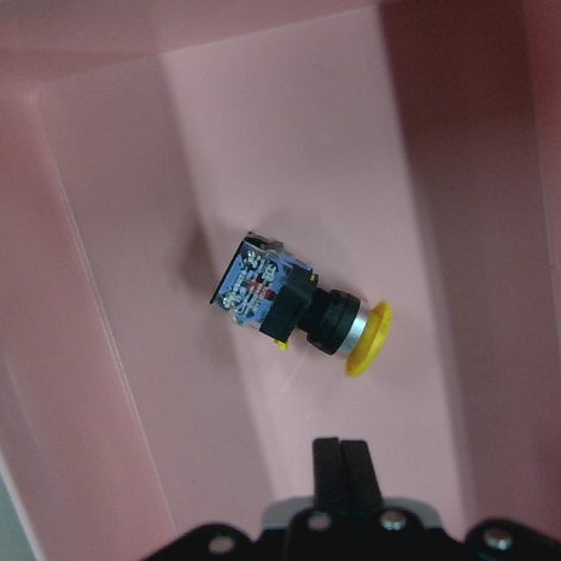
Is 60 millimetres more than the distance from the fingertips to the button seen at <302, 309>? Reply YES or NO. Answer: NO
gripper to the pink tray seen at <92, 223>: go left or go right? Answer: Left, no doubt.
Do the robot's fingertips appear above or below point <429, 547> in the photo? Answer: The robot's fingertips appear above point <429, 547> in the photo.
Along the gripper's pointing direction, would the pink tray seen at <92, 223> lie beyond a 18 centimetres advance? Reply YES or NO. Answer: NO
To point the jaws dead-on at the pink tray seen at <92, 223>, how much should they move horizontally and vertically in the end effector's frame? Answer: You'd move 109 millimetres to the left and 70 millimetres up.
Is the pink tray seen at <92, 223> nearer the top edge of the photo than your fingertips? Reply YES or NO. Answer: YES.
